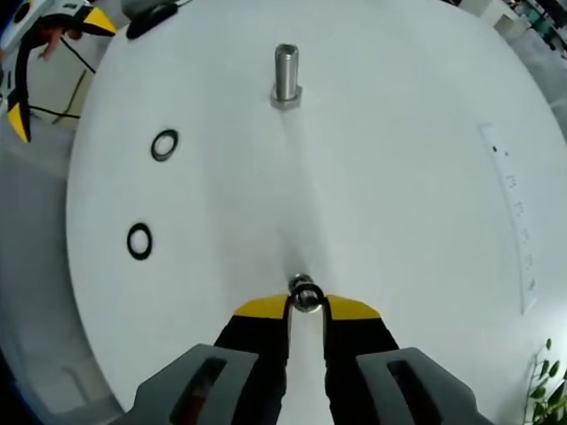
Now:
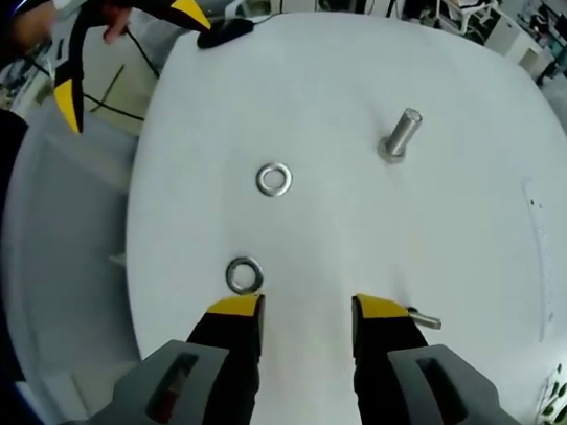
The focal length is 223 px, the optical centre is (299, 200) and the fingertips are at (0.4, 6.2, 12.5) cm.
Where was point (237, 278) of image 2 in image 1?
[137, 245]
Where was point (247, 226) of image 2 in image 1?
[144, 193]
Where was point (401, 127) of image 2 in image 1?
[279, 66]
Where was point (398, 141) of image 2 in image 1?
[285, 84]
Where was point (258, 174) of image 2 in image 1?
[154, 142]
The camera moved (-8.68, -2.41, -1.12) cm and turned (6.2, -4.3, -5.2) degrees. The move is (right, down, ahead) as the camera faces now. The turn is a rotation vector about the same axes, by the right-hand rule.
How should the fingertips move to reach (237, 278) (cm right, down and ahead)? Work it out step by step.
Match in image 1: (137, 245)
Lens distortion: too large to triangulate
Depth ≈ 18.3 cm
Right of the camera ≈ -5.4 cm
Down from the camera ≈ 6.8 cm
Offset = (right, down, depth) - fingertips = (-5.4, 6.8, 18.3) - (0.4, 6.2, 12.5) = (-5.8, 0.6, 5.8) cm
Would the fingertips close on that exact spot? no
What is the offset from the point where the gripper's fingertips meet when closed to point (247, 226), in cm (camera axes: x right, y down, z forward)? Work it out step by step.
Match in image 1: (144, 193)
Lens distortion: too large to triangulate
Depth ≈ 19.9 cm
Right of the camera = (x - centre x) · depth / focal length = (247 - 299) · 19.9 / 223 = -4.6 cm
Down from the camera = (y - centre y) · depth / focal length = (226 - 200) · 19.9 / 223 = 2.3 cm
Offset = (right, down, depth) - fingertips = (-4.6, 2.3, 19.9) - (0.4, 6.2, 12.5) = (-5.0, -3.9, 7.4) cm
Would the fingertips close on that exact spot? no
